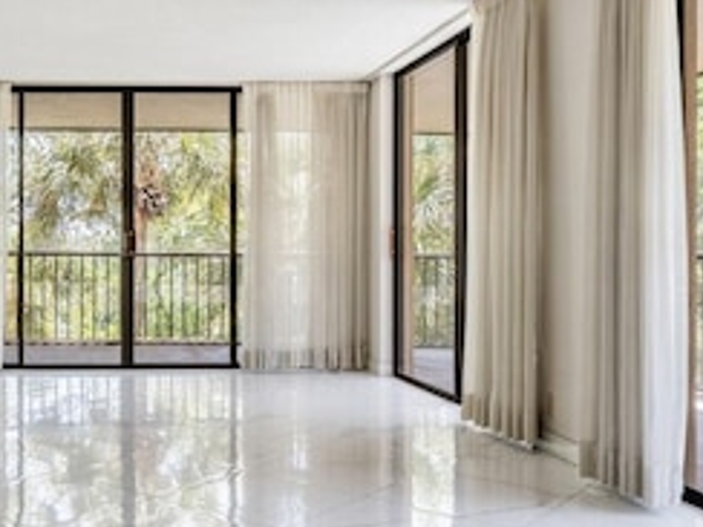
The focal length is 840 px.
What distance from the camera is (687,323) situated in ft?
11.8

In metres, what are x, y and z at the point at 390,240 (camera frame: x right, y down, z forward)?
(0.25, -0.19, 6.92)

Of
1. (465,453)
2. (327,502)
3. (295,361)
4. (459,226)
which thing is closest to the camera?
(327,502)

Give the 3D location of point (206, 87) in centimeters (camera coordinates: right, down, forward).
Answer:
(-123, -148, 696)

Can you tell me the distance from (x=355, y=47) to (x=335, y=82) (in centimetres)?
113

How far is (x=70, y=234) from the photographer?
23.5 ft

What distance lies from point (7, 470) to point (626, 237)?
2722 millimetres

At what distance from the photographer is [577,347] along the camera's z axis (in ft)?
14.0

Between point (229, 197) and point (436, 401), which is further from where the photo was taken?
point (229, 197)

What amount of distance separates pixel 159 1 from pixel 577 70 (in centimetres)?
214

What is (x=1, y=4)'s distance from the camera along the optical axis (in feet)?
14.4

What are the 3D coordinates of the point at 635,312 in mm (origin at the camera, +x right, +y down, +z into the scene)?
(1022, 182, 3603)

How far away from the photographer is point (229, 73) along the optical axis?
647cm

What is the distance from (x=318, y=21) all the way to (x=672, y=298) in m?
2.68

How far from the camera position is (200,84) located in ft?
22.5

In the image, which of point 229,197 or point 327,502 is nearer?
point 327,502

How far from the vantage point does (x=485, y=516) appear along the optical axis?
3.34m

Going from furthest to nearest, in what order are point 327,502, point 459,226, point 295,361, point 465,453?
point 295,361, point 459,226, point 465,453, point 327,502

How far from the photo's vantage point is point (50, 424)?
4469 mm

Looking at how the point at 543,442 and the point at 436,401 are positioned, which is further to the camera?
the point at 436,401

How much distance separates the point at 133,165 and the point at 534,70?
348 cm

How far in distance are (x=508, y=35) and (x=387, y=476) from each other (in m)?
2.35

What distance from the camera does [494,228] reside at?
483 centimetres
